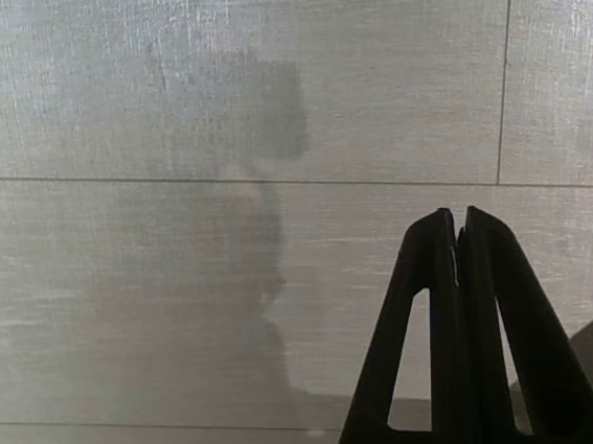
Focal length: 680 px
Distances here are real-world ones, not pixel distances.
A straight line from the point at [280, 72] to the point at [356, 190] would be 0.089 m long.
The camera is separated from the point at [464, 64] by 0.419 m.
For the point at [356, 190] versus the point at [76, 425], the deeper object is the point at [76, 425].
